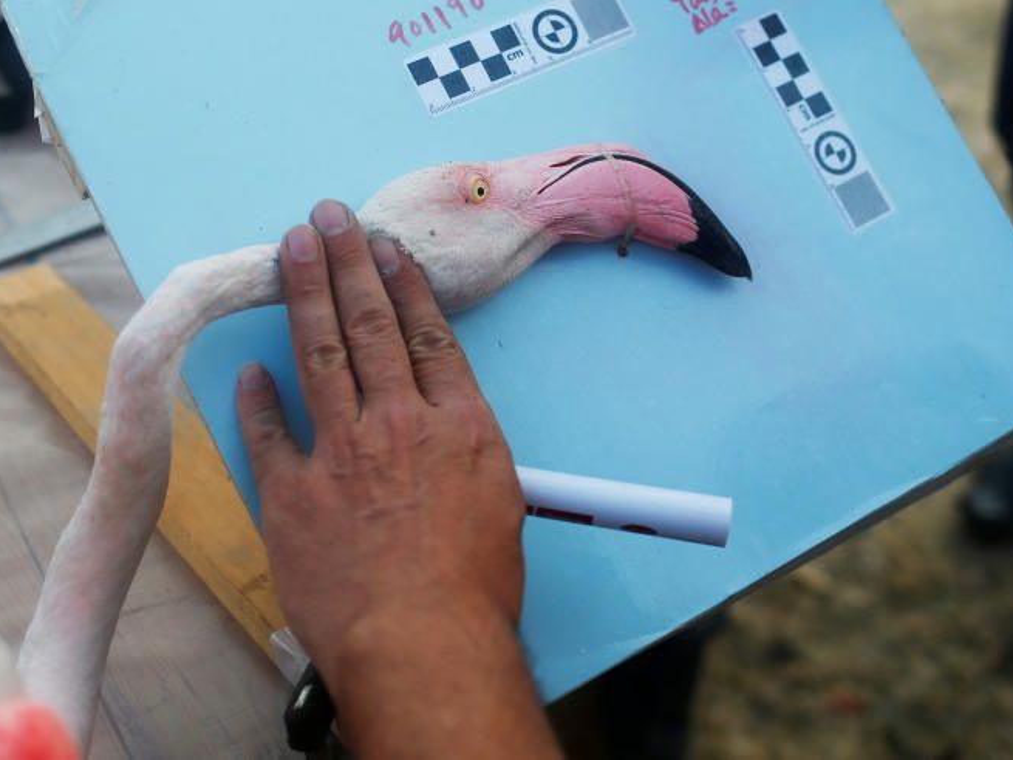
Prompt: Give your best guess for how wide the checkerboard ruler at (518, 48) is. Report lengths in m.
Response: I'd say 0.028 m.

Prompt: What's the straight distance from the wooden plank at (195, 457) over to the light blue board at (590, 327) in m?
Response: Around 0.228 m.

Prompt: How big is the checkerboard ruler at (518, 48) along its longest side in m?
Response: Somewhere around 0.102 m.

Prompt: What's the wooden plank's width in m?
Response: It measures about 0.052 m.

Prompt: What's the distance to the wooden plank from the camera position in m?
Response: Roughly 0.810 m.

